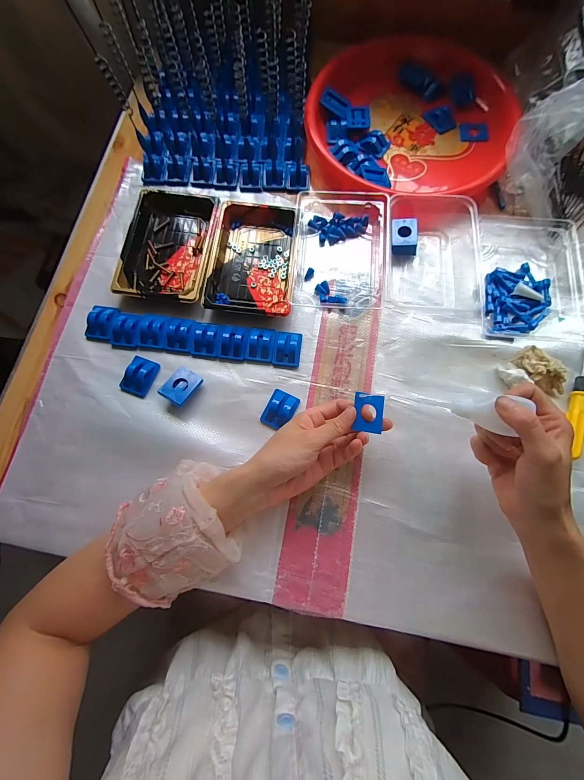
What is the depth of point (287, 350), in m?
0.38
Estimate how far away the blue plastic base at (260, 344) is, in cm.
39.1
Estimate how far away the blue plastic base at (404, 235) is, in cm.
41.7
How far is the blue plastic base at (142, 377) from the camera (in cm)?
37.5
